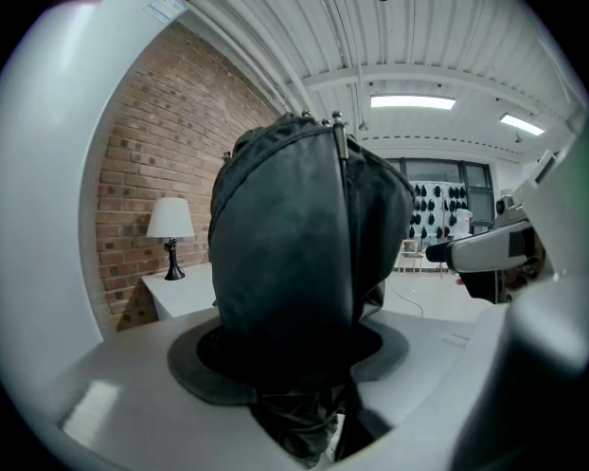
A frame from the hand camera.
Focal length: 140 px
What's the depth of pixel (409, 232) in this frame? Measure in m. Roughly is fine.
2.90 meters.
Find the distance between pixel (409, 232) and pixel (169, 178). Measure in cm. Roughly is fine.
414 centimeters.
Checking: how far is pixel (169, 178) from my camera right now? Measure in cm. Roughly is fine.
58 centimeters.
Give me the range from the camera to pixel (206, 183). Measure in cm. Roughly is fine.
80 centimeters.
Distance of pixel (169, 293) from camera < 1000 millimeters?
Yes.
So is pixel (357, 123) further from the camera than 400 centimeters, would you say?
No.
